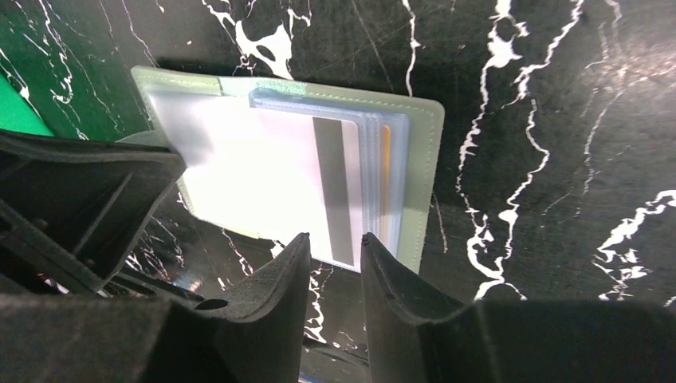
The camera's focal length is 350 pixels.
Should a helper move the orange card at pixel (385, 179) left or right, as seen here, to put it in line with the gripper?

left

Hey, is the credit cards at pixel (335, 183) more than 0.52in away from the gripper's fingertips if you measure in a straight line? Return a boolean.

true

